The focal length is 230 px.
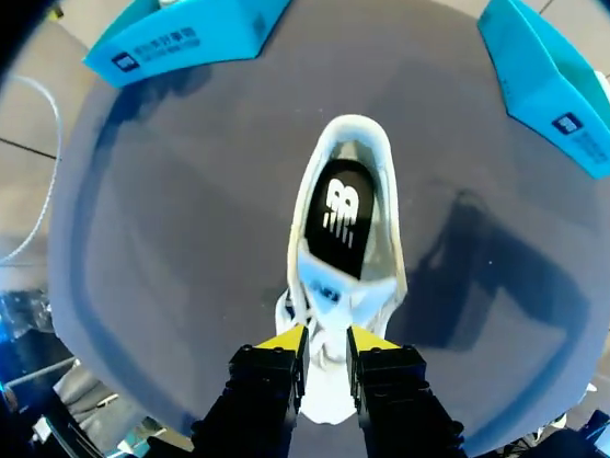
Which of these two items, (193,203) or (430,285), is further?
(193,203)

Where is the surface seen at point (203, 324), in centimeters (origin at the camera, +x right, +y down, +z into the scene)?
(-13.1, 11.8, 25.3)

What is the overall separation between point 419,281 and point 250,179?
22.7cm

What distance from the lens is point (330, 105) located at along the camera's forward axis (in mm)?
258

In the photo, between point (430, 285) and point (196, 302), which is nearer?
point (430, 285)

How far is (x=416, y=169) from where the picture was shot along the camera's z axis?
0.791ft

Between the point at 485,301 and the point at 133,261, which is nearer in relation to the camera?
the point at 485,301

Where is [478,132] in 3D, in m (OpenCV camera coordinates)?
(0.237, -0.142, 0.235)

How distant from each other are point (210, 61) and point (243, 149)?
19.6 cm

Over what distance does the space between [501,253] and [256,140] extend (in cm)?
34.6

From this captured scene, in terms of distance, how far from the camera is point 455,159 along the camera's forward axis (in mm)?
237

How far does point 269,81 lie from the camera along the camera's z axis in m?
0.270

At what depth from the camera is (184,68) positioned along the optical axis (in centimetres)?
29.3

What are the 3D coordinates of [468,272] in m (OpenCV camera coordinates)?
(0.196, 0.051, 0.225)

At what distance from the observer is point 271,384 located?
0.068 metres

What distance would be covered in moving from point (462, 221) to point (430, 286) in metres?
0.088

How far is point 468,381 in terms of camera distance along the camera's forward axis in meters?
0.209

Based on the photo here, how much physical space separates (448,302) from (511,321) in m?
0.132

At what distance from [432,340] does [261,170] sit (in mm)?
288

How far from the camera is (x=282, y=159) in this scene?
25.8 centimetres

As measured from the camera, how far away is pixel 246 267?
0.828 feet
